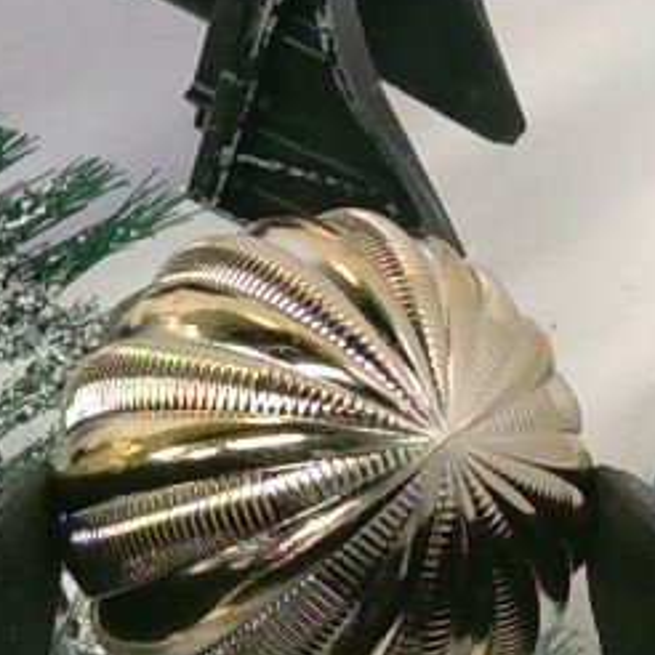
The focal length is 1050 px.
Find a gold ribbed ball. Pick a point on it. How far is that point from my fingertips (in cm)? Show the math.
Where the fingertips would meet: pixel (325, 492), depth ≈ 14.9 cm
Gold ribbed ball: pixel (326, 467), depth ≈ 12.3 cm
Forward = object depth − fingertip depth = 12.3 − 14.9 = -2.6 cm
Right of the fingertips ≈ 0.0 cm
Down from the fingertips ≈ -0.6 cm
Distance = √(forward² + right² + down²) = √((-2.6)² + 0.0² + (-0.6)²) = 2.7 cm
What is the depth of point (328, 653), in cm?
12.3
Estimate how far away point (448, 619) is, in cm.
12.7
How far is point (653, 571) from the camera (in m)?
0.116
